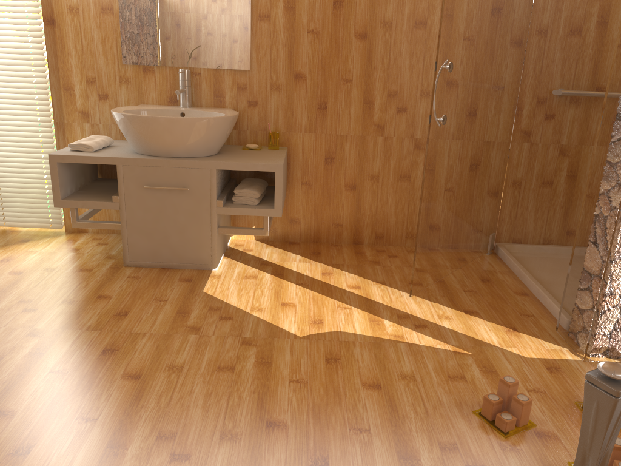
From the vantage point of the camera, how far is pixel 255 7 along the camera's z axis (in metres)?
2.85

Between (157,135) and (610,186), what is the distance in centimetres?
194

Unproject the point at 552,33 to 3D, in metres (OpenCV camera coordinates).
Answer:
(1.30, -1.07, 2.88)

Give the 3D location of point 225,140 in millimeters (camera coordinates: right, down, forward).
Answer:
(-439, -476, 2769)

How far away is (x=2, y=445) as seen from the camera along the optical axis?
1.52 m

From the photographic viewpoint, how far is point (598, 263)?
2.00 meters

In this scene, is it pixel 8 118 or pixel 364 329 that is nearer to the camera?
pixel 364 329

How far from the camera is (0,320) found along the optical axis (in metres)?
2.20

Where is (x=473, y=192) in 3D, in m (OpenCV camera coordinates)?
(0.85, -0.21, 2.79)

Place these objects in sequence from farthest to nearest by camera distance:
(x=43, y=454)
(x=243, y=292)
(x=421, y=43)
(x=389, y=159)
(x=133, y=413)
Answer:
(x=389, y=159) > (x=421, y=43) > (x=243, y=292) > (x=133, y=413) > (x=43, y=454)

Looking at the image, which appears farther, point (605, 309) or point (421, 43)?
point (421, 43)

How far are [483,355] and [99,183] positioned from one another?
2208 mm

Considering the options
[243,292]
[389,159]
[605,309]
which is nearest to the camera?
[605,309]

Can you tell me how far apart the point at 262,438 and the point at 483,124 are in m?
1.88

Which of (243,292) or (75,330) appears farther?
(243,292)

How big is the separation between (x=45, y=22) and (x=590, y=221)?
2.84 m

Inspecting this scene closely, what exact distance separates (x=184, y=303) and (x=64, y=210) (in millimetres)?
1282

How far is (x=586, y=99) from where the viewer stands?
2.99 m

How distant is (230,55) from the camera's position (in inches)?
115

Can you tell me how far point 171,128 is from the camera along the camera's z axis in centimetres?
254

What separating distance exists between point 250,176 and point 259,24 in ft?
2.72

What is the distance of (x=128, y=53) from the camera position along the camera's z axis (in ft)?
9.57

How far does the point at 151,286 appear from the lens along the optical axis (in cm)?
256
